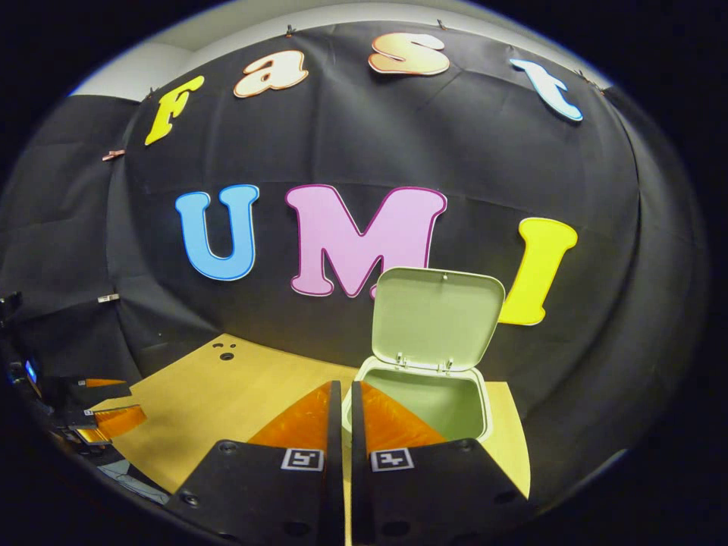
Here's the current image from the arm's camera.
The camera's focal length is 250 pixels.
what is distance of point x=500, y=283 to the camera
roughly 29.3 cm

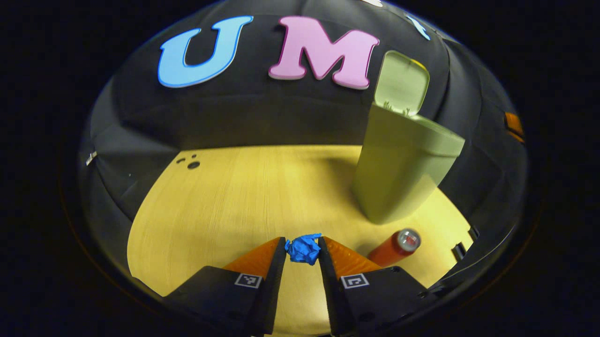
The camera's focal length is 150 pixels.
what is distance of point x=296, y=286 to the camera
roughly 19.0 cm

